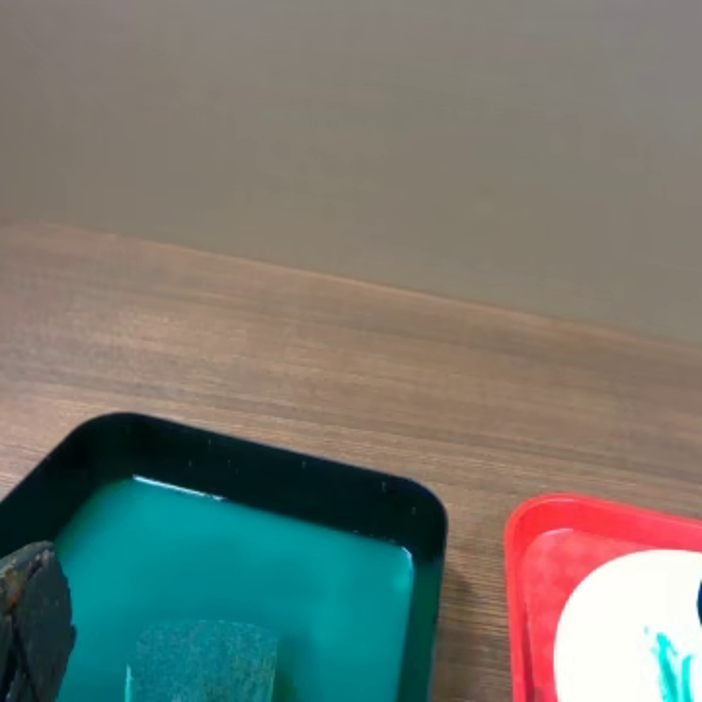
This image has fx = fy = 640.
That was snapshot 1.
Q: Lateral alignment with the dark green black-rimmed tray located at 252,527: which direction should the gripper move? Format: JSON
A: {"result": "left"}
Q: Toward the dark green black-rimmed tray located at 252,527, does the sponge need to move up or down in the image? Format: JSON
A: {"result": "up"}
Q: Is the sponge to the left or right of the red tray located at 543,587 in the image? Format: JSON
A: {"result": "left"}
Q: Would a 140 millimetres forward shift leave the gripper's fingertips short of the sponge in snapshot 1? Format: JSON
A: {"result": false}
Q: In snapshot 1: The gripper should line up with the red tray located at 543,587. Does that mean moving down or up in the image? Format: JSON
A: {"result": "down"}
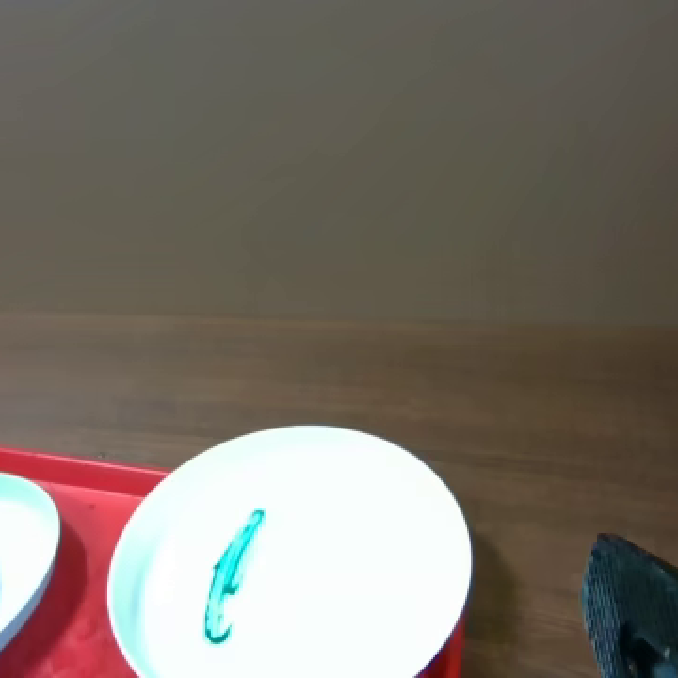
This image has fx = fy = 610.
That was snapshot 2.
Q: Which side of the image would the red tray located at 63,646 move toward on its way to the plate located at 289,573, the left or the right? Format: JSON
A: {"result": "right"}
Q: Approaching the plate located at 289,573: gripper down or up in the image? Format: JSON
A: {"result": "down"}
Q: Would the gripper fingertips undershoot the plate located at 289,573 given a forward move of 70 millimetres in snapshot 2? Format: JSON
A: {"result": true}
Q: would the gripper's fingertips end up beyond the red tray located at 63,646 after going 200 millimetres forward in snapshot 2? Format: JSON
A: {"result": true}
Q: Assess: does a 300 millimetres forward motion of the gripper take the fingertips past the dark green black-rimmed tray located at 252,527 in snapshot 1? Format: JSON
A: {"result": true}
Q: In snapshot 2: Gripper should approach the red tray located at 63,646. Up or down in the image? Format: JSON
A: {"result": "down"}
